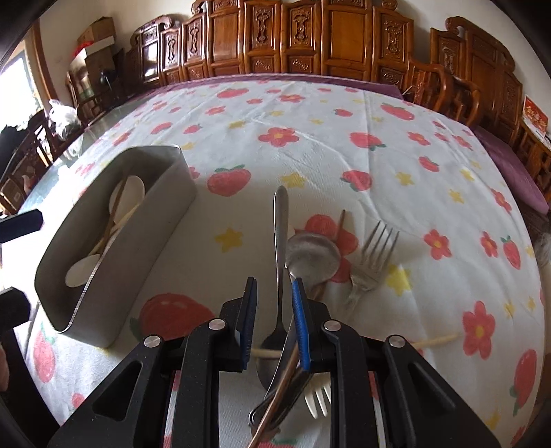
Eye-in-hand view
Give the pixel coordinates of a metal fork.
(373,255)
What is the distance between the spot at pixel (200,349) and the spot at pixel (142,212), measured point to point? Answer in a sentence.
distance from the spot at pixel (200,349) to the spot at pixel (142,212) is roughly 130 mm
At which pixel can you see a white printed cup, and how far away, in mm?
I don't see any white printed cup in this image.
